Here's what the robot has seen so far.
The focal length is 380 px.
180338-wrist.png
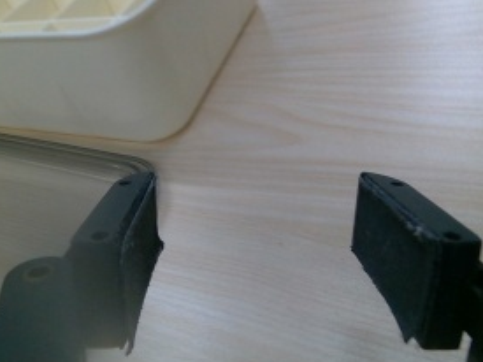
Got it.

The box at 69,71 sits 18.6 cm from the camera.
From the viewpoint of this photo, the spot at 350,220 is 16.9 cm away.
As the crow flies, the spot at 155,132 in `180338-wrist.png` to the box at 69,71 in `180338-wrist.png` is 5.5 cm.
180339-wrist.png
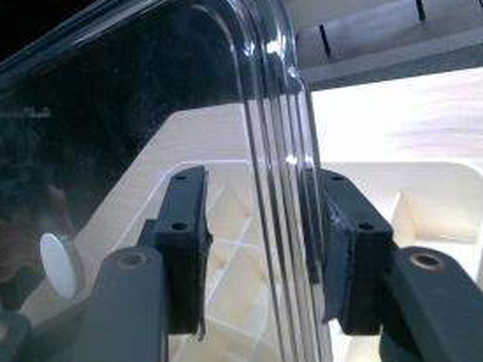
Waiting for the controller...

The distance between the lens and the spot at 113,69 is 17.3 cm.
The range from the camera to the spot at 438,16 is 154.3 cm.
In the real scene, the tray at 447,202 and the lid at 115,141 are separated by 20.8 cm, point to point.
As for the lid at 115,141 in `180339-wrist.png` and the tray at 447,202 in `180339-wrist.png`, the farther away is the tray.
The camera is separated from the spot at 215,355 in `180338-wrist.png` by 14.2 cm.
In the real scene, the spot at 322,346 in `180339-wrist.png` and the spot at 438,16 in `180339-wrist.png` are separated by 177.9 cm, point to point.
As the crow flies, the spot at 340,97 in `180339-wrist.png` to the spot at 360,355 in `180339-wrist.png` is 31.5 cm.
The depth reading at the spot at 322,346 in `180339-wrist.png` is 9.5 cm.
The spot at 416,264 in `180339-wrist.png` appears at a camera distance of 7.0 cm.
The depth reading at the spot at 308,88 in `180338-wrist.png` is 23.1 cm.
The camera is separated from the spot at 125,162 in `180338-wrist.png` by 22.0 cm.
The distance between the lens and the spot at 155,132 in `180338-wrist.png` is 21.7 cm.
